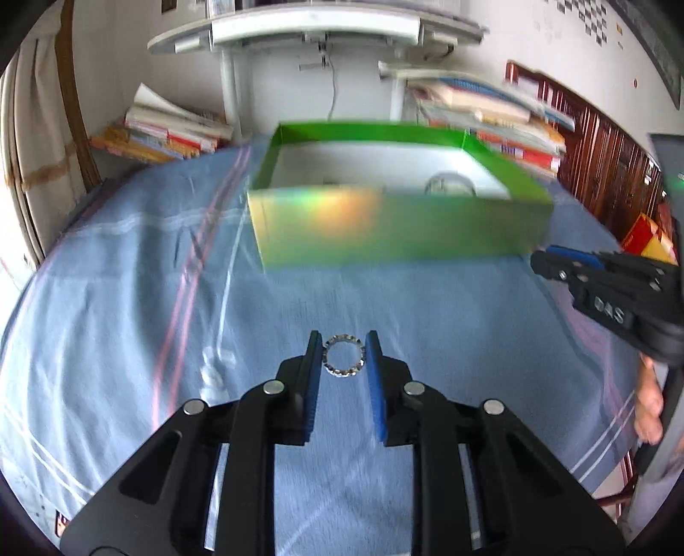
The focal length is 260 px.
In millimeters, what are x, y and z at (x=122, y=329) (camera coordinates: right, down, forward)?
(-185, 49, 161)

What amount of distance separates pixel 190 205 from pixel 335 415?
0.295 m

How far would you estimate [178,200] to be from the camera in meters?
0.298

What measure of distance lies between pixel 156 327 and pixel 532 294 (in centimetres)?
32.7

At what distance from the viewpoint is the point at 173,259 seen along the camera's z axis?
0.220m

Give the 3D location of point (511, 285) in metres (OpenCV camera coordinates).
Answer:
(0.156, 0.013, 0.206)

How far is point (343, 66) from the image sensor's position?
43.7 centimetres

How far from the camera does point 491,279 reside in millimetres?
211

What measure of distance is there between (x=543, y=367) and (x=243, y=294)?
243mm

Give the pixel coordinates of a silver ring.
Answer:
(343,362)

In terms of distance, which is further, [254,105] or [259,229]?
[254,105]

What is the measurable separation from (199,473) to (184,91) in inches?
26.10

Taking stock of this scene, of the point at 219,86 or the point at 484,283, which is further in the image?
the point at 219,86

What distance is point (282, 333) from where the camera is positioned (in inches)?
6.83

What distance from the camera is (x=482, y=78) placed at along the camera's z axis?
0.262m

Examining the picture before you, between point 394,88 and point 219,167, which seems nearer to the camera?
point 219,167

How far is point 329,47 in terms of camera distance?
39.2 cm

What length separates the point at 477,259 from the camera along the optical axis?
0.744 ft
